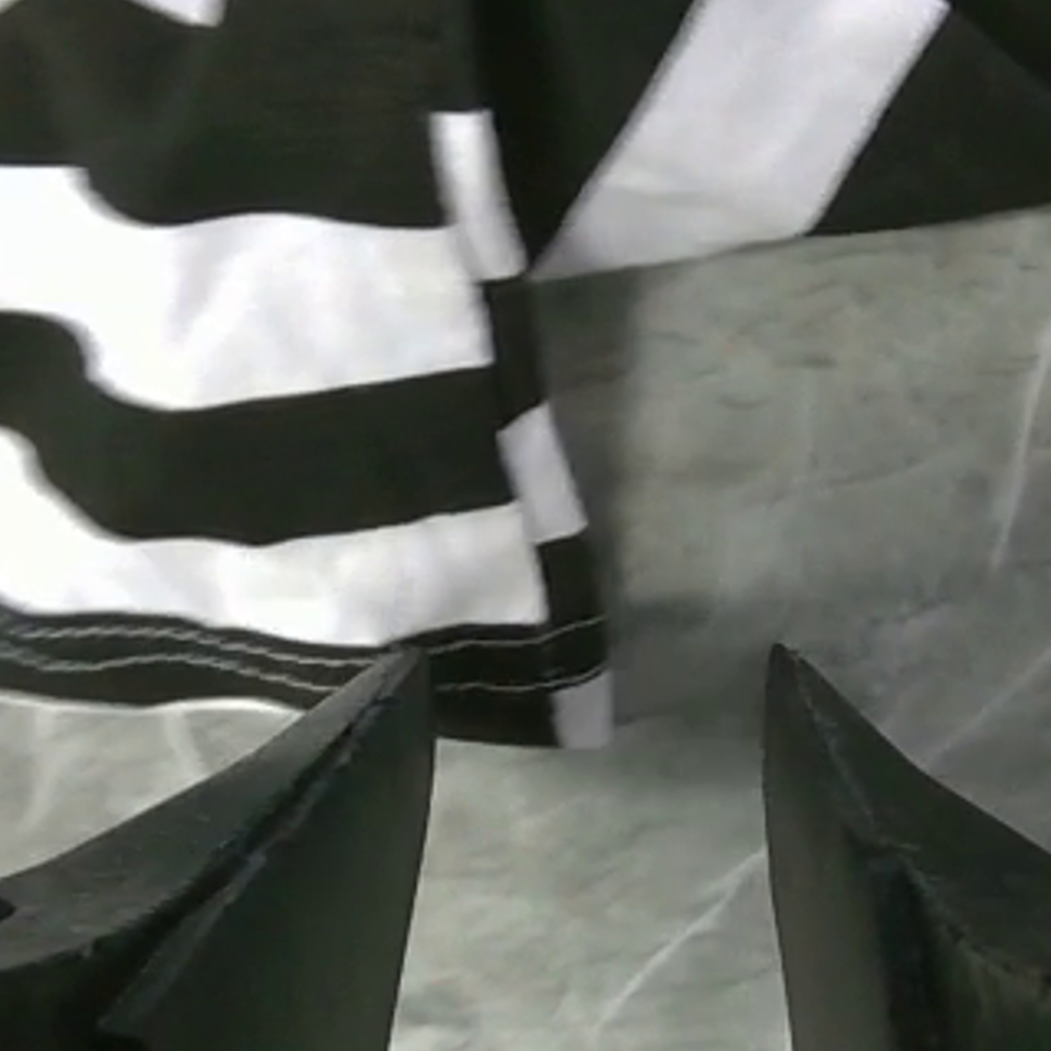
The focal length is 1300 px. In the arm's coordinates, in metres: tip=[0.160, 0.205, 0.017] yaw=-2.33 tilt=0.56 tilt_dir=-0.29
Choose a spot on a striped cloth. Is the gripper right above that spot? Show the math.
Striped cloth: pixel (83, 142)
Spot straight below the gripper: (610, 667)
Gap right in the image ≈ -0.048 m
Gap up in the image ≈ 0.062 m
Image right, in the arm's axes = (cos(yaw), sin(yaw)) = (cos(-2.33), sin(-2.33)) = (-0.688, -0.725)
Image up, in the arm's axes = (-sin(yaw), cos(yaw)) = (0.725, -0.688)
Move = gap right × image right + gap up × image up = -0.048 × (-0.688, -0.725) + 0.062 × (0.725, -0.688) = (0.078, -0.008) m
Target = tip + move = (0.160, 0.205) + (0.078, -0.008) = (0.238, 0.197) m
Length of the move = √(0.078² + (-0.008)²) = 0.078 m
Lined up (within 0.02 m)? 0.078 ≥ 0.02, so no
